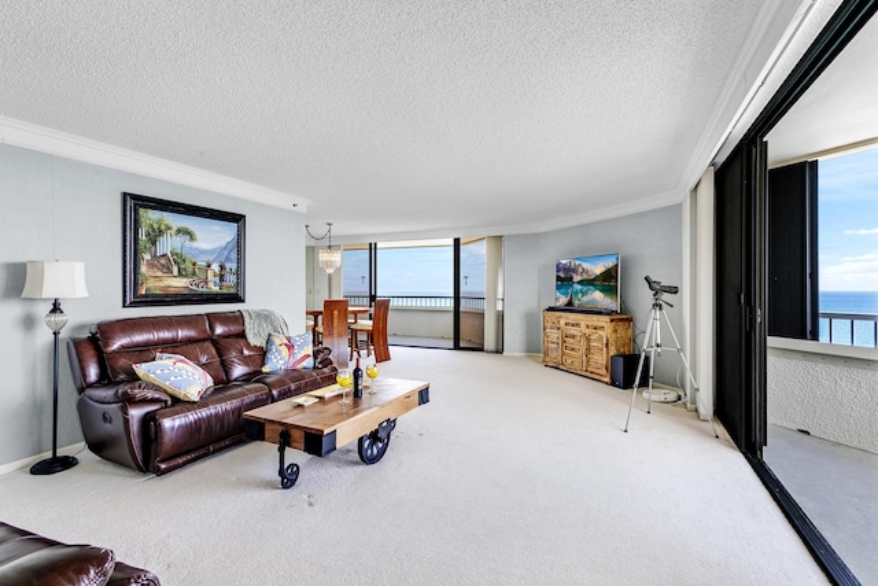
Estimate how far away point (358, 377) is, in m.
2.920
